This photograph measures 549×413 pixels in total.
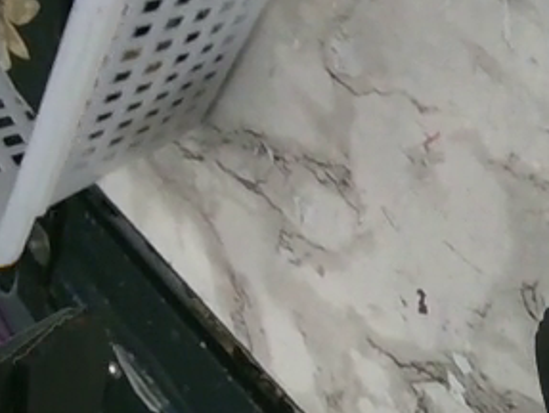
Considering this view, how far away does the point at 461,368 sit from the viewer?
0.264 meters

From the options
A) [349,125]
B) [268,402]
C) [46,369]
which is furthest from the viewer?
[268,402]

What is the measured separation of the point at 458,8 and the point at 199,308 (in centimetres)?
22.0

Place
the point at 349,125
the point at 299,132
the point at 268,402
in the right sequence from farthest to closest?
1. the point at 268,402
2. the point at 299,132
3. the point at 349,125

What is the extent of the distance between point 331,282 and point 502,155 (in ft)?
0.330

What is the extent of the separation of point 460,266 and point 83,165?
144 millimetres

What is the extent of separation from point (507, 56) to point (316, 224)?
0.113 metres

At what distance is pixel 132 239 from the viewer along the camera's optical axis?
0.436 meters

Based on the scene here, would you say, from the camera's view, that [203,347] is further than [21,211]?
Yes

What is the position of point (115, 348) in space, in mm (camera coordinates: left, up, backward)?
(96, -87, -465)

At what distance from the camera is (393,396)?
0.294 metres

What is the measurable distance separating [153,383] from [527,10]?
31.3cm

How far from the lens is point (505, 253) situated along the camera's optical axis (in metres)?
0.241

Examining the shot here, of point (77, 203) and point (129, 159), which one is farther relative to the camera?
point (77, 203)

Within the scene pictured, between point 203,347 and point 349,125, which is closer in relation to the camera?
point 349,125

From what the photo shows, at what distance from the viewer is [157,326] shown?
43.1cm

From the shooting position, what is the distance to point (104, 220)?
0.456 meters

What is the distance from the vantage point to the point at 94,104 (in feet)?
0.823

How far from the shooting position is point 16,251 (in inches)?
11.13

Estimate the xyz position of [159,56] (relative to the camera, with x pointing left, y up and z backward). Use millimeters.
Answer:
(38, 50, -259)

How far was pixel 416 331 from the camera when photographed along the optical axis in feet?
0.911

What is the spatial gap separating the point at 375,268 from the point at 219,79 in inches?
4.12

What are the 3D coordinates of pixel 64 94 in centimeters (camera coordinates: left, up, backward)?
(6.0, 3.2, -22.3)
